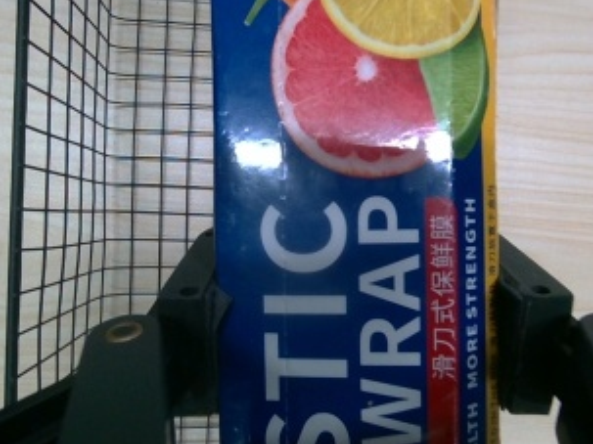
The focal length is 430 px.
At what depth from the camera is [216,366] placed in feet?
0.215

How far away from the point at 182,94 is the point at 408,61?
0.163 metres

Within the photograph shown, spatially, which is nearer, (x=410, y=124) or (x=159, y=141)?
(x=410, y=124)

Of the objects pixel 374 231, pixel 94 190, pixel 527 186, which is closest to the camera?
pixel 374 231

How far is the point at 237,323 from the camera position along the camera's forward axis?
0.213ft

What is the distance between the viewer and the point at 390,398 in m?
0.063

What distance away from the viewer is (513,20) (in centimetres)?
22.2

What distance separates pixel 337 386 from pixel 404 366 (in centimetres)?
1.0

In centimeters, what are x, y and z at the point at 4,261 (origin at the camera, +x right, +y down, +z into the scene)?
(-13.7, 1.8, 20.1)

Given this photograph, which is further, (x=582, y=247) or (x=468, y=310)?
(x=582, y=247)

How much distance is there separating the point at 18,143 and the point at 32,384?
12.8cm

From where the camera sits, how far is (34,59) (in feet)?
0.661

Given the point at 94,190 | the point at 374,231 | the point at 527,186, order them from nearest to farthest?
the point at 374,231 < the point at 94,190 < the point at 527,186

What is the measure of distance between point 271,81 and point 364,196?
0.022 meters

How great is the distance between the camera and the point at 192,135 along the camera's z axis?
0.206m

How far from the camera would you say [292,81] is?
0.209 ft

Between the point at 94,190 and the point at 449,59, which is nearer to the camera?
the point at 449,59

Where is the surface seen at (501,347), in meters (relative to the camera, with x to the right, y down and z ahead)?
(0.034, 0.021, 0.069)

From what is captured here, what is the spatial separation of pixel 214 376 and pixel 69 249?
6.46 inches

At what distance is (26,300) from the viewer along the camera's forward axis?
0.201m

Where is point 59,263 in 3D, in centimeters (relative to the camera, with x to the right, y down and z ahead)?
(-11.1, 1.9, 20.1)

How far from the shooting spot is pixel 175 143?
20.5 centimetres

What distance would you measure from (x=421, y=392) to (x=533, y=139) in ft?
0.673
